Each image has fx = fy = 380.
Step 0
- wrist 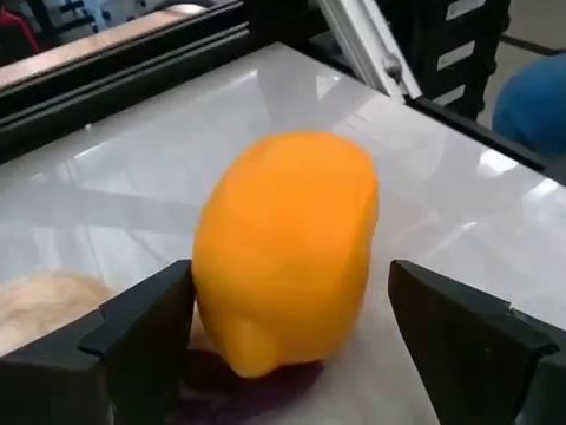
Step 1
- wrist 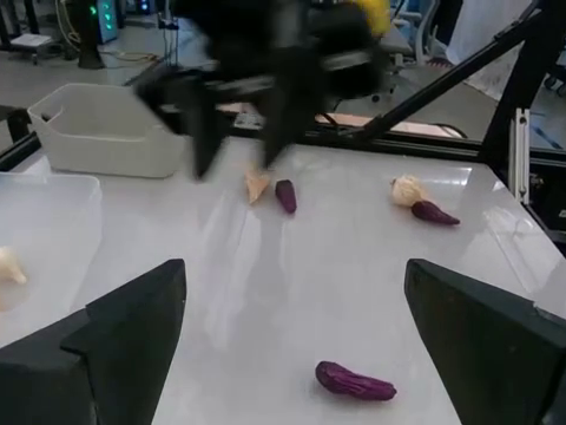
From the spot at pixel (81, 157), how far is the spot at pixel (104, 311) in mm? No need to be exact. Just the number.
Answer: 501
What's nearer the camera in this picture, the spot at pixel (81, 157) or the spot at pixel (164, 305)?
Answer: spot at pixel (164, 305)
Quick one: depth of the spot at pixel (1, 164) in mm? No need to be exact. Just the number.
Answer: 492
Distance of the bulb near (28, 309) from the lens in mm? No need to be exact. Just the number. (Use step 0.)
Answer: 100
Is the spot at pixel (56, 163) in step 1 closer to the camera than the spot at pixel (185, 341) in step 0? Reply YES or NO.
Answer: NO
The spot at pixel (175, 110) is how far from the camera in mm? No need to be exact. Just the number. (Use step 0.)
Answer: 237
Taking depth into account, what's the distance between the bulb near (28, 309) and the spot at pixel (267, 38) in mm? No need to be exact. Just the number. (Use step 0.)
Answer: 246
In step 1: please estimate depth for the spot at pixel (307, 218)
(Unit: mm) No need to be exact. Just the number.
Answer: 484
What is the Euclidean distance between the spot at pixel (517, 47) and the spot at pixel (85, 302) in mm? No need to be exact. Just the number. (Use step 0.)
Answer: 2161
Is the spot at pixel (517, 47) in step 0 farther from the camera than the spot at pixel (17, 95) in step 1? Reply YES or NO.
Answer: NO
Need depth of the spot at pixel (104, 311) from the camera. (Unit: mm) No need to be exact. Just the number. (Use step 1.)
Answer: 71
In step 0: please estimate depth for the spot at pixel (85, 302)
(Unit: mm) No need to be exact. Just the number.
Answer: 106
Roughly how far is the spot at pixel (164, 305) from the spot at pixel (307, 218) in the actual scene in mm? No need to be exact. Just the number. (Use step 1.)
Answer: 402
